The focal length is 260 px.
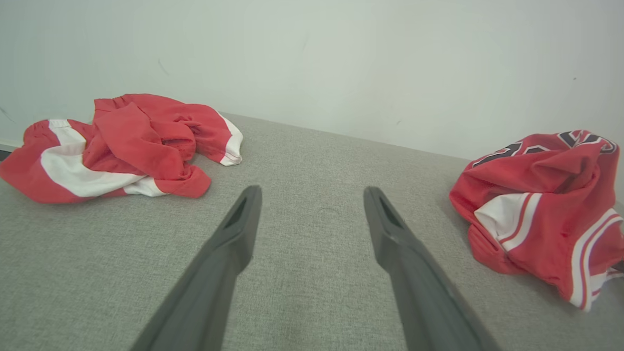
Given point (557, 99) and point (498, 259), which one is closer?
point (498, 259)

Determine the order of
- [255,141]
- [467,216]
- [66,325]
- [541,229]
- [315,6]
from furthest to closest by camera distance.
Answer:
[315,6] → [255,141] → [467,216] → [541,229] → [66,325]

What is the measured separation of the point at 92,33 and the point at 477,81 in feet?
2.951

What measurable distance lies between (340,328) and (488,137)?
70.3 centimetres

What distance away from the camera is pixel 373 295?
0.673ft

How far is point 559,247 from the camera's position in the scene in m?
0.244

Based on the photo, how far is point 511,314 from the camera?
21.6 cm

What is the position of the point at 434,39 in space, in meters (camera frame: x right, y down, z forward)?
(0.269, -0.299, 0.568)

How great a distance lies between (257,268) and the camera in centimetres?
20.4

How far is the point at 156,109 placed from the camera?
369 millimetres

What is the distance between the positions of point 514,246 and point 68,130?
19.29 inches

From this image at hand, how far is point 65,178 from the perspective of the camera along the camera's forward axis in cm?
20.7

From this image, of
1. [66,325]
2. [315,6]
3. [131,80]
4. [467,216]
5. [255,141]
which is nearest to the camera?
[66,325]

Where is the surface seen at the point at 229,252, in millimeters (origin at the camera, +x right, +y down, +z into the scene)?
(-25, 24, 75)

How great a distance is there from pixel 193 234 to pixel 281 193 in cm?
10.1

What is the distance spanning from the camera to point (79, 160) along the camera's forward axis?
222 millimetres

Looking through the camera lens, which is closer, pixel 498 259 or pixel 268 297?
pixel 268 297

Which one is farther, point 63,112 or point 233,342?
point 63,112

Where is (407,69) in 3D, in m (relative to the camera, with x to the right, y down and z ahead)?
(0.221, -0.244, 0.599)

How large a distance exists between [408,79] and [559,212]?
1.505 feet

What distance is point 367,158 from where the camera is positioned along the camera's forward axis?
1.296 ft

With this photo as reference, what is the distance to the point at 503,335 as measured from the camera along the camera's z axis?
199 mm

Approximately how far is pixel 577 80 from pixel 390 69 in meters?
0.466
